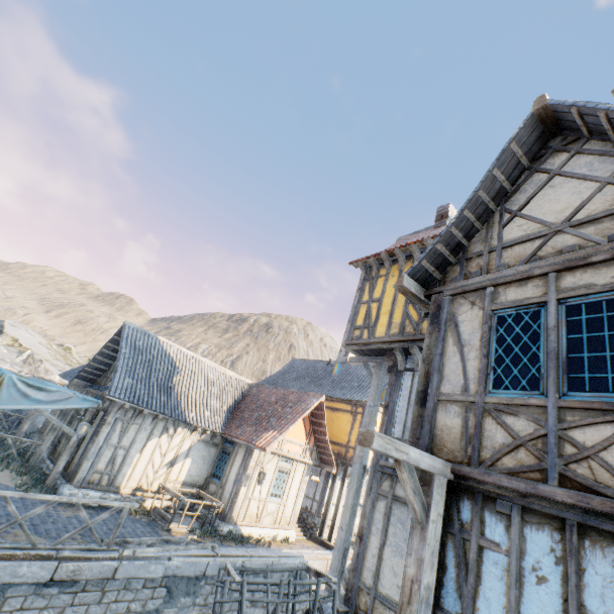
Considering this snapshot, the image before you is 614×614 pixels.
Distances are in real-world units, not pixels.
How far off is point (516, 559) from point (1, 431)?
21890 mm

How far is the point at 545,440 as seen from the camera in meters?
3.64

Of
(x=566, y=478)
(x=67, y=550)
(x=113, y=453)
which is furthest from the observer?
(x=113, y=453)

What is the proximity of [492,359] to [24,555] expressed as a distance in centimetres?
994

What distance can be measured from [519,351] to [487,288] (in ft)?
4.07

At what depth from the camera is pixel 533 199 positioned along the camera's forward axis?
5.35m

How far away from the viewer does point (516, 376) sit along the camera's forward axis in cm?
422

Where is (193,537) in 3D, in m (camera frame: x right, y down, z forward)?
(-3.79, 7.75, 10.89)

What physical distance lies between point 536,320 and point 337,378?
17.1 meters

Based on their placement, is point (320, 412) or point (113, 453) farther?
point (320, 412)

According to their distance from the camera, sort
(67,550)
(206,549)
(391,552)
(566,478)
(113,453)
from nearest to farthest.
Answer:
(566,478), (391,552), (67,550), (206,549), (113,453)

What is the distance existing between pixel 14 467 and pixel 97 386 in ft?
12.3

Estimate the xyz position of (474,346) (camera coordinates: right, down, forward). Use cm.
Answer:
(257, 62, 492)

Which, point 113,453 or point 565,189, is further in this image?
point 113,453

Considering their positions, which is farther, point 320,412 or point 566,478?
point 320,412

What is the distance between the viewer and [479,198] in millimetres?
5712

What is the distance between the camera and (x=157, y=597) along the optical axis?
28.7ft

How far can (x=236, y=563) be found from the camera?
10476mm

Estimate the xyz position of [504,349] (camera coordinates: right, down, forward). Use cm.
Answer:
(280, 61, 452)

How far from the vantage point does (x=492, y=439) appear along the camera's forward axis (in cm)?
409

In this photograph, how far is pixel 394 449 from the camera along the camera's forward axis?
3.79 m

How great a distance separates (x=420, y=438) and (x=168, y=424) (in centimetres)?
1172

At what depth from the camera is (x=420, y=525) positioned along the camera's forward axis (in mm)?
3966
